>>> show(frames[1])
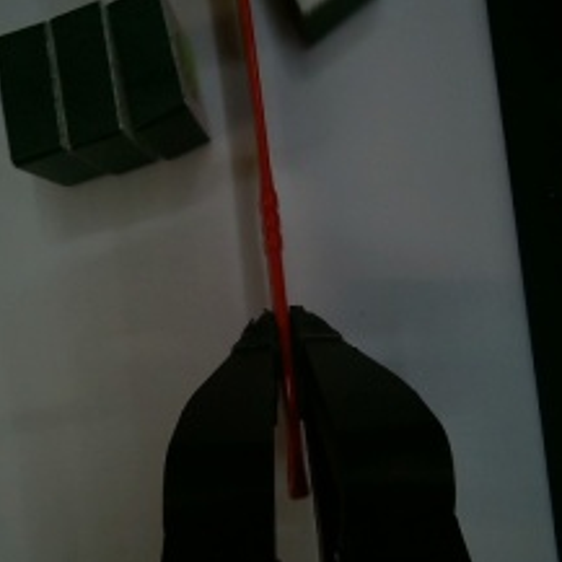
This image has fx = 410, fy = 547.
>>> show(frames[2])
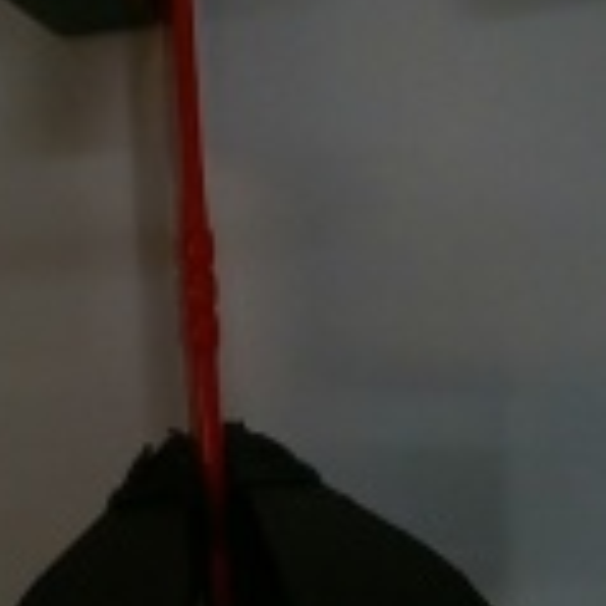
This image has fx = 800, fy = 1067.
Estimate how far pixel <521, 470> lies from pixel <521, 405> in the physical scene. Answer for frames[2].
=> 0.9 cm
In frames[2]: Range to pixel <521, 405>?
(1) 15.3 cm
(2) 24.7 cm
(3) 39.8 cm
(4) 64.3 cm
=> 1
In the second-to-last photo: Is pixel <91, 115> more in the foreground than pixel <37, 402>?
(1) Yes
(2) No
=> 1
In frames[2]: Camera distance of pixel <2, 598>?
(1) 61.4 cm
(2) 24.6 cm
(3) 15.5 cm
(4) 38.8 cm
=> 3
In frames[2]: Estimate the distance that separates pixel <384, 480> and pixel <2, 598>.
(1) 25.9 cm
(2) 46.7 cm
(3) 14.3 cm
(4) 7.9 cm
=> 4
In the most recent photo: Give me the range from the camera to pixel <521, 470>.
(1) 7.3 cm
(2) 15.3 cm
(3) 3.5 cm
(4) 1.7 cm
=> 2
